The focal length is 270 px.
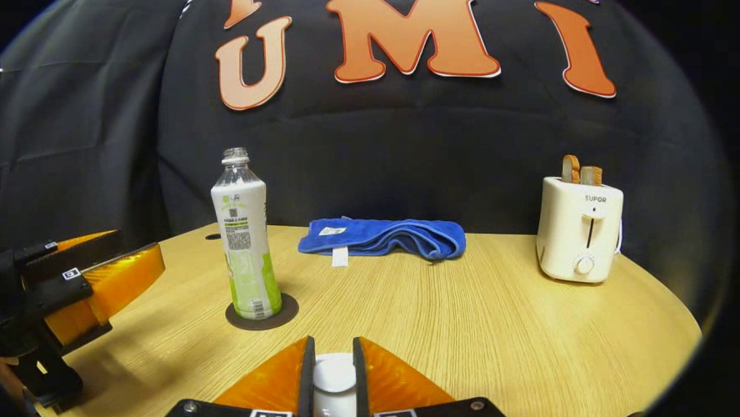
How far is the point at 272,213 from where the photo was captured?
26.77 inches

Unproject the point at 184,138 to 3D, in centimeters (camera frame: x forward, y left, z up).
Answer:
(69.4, 60.1, 28.0)

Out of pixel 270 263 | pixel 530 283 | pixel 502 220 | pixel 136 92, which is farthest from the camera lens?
pixel 136 92

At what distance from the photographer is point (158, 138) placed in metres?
0.726

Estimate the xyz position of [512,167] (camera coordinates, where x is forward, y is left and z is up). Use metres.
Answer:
(0.467, -0.285, 0.096)

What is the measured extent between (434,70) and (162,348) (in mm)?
662

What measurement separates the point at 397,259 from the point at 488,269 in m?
0.160

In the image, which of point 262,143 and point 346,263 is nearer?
point 346,263

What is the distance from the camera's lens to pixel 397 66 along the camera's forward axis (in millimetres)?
471

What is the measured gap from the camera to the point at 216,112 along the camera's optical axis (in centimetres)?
63.4

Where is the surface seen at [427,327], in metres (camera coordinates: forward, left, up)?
(0.253, -0.066, -0.141)

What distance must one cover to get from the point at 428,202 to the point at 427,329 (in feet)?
1.132

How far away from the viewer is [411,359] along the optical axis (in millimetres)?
204

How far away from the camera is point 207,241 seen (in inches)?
22.73

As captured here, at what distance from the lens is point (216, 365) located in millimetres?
179

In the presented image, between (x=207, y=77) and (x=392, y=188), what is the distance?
0.691 meters

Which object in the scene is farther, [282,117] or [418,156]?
[282,117]

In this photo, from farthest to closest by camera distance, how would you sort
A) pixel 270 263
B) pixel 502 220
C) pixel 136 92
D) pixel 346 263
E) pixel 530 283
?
pixel 136 92
pixel 502 220
pixel 346 263
pixel 530 283
pixel 270 263

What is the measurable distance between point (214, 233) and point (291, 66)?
1.797 feet

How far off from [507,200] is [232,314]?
0.533 metres

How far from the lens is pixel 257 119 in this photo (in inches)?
23.78

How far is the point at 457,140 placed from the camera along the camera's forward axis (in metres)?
0.487

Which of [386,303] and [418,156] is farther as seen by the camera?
[418,156]
